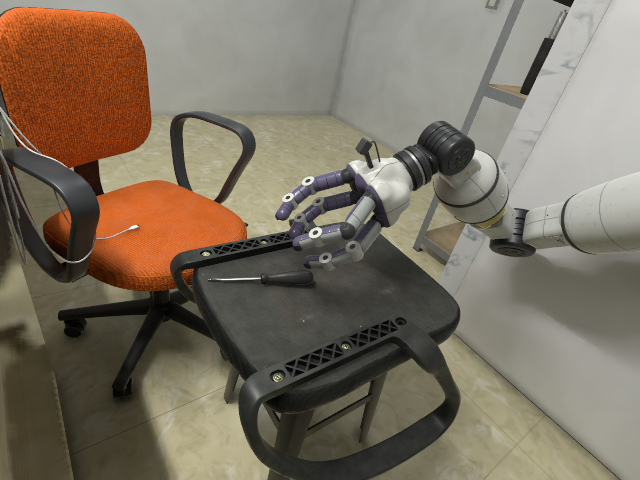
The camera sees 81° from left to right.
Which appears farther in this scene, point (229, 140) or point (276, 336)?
point (229, 140)

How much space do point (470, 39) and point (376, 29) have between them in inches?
36.75

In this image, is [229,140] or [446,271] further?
[229,140]

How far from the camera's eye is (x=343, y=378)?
2.030ft

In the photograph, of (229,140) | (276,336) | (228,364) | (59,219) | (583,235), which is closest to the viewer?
(276,336)

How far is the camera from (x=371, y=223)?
703 millimetres

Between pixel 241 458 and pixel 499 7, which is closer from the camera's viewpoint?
pixel 241 458

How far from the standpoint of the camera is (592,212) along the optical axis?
0.797 m

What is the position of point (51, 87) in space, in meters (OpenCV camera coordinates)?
(-0.611, -0.347, 0.849)

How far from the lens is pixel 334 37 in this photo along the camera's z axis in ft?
11.152

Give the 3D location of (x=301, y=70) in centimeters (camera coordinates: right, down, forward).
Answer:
(-16.8, -154.1, 338.9)

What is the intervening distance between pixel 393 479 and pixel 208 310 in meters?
0.717

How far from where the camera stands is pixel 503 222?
0.949m

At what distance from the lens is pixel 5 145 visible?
204.6cm

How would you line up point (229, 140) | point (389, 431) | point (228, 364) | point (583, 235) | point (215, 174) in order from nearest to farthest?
point (583, 235) → point (389, 431) → point (228, 364) → point (215, 174) → point (229, 140)

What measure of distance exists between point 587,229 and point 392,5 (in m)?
2.892

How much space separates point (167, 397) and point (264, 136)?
7.508 ft

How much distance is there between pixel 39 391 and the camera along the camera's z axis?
62.4cm

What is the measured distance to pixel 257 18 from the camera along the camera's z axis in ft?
9.571

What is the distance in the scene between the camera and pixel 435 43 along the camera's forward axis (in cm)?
277.9

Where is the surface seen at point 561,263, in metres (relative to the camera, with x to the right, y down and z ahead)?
(0.736, 0.072, 1.136)

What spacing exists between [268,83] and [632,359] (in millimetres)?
3107

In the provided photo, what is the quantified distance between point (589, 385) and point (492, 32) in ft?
7.367
